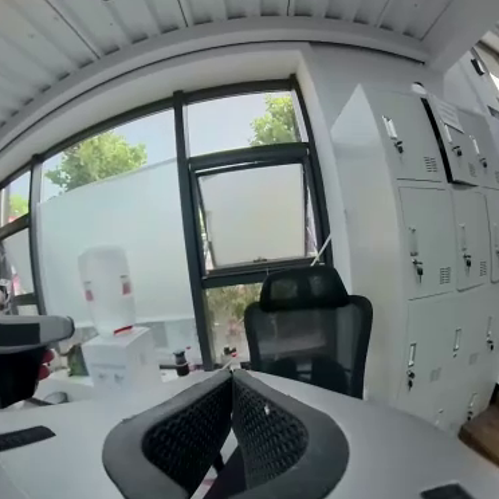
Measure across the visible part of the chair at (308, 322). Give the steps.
Actual size ≈ 49.8 cm
Opposite edges: (248, 306), (368, 338)
Size in the image = sqrt((368 - 248)^2 + (338 - 306)^2) = 124 px
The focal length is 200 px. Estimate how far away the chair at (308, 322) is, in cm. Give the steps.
Depth = focal length * actual size / size in the image = 200 * 49.8 / 124 = 80.3 cm
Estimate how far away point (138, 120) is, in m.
1.440
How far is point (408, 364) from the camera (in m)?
0.605
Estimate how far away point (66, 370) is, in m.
1.443
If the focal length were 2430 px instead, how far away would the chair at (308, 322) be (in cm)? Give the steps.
Depth = focal length * actual size / size in the image = 2430 * 49.8 / 124 = 975.9 cm
